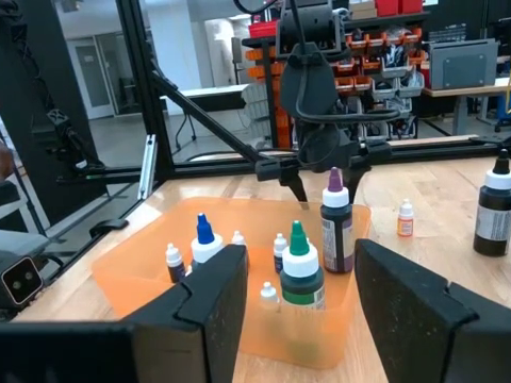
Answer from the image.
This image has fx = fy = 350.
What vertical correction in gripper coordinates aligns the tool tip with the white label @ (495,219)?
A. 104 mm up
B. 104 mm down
B

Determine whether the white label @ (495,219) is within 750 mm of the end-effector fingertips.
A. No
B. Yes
B

